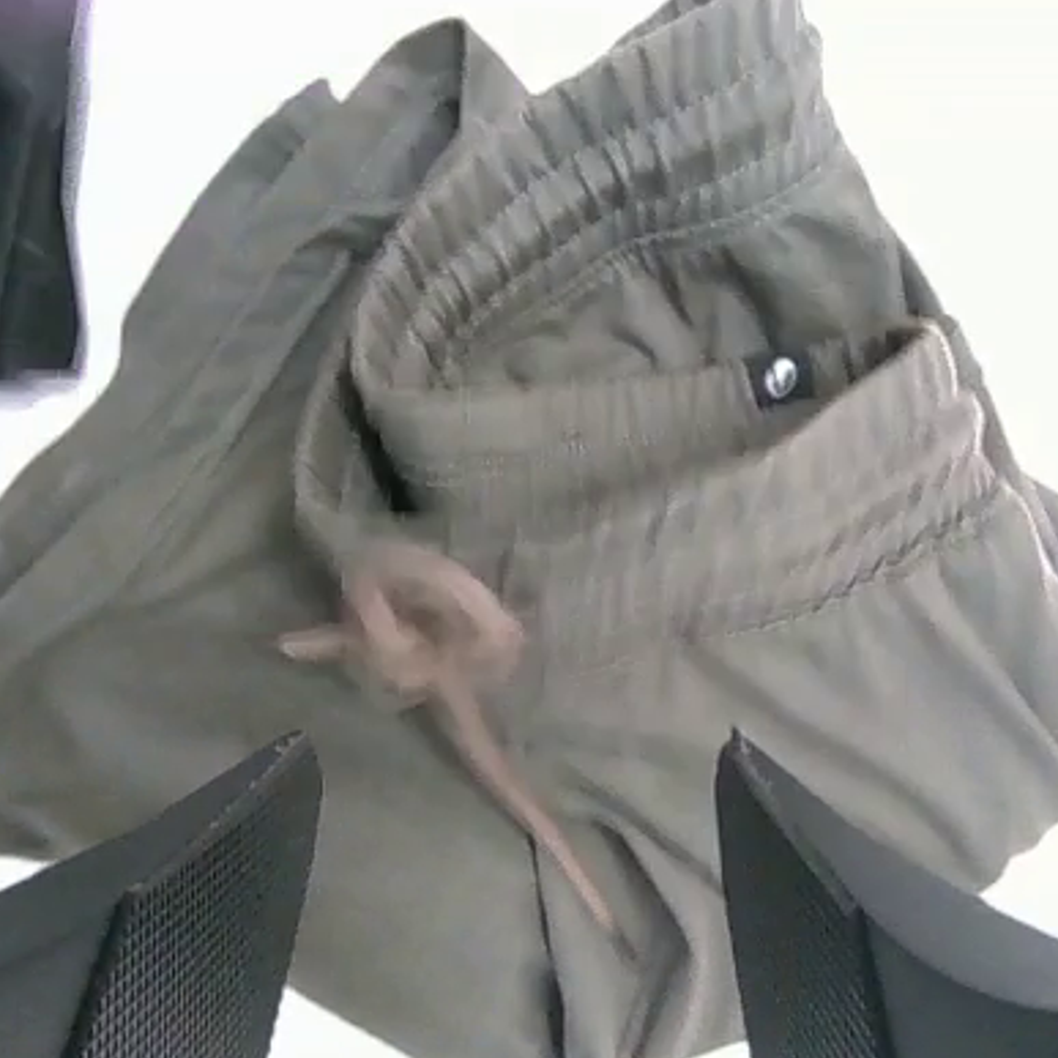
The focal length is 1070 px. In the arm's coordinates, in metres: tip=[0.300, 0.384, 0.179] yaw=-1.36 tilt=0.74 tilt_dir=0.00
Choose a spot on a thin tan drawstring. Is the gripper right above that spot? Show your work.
Thin tan drawstring: at (427, 627)
Where the gripper would land: (444, 624)
Error right in the picture ≈ -0.004 m
Error up in the picture ≈ -0.001 m
Picture right, in the arm's axes = (cos(yaw), sin(yaw)) = (cos(-1.36), sin(-1.36)) = (0.209, -0.978)
Picture up, in the arm's axes = (-sin(yaw), cos(yaw)) = (0.978, 0.209)
Move = error right · picture right + error up · picture up = -0.004 · (0.209, -0.978) + (-0.001) · (0.978, 0.209) = (-0.002, 0.004) m
Target = tip + move = (0.300, 0.384) + (-0.002, 0.004) = (0.298, 0.388) m
Distance to move = √((-0.002)² + 0.004²) = 0.004 m
Lined up (within 0.02 m)? 0.004 < 0.02, so yes
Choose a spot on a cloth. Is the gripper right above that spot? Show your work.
Cloth: at (597, 345)
Where the gripper would land: (444, 624)
Error right in the picture ≈ 0.045 m
Error up in the picture ≈ 0.072 m
Picture right, in the arm's axes = (cos(yaw), sin(yaw)) = (cos(-1.36), sin(-1.36)) = (0.209, -0.978)
Picture up, in the arm's axes = (-sin(yaw), cos(yaw)) = (0.978, 0.209)
Move = error right · picture right + error up · picture up = 0.045 · (0.209, -0.978) + 0.072 · (0.978, 0.209) = (0.080, -0.029) m
Target = tip + move = (0.300, 0.384) + (0.080, -0.029) = (0.380, 0.355) m
Distance to move = √(0.080² + (-0.029)²) = 0.085 m
Lined up (within 0.02 m)? 0.085 ≥ 0.02, so no
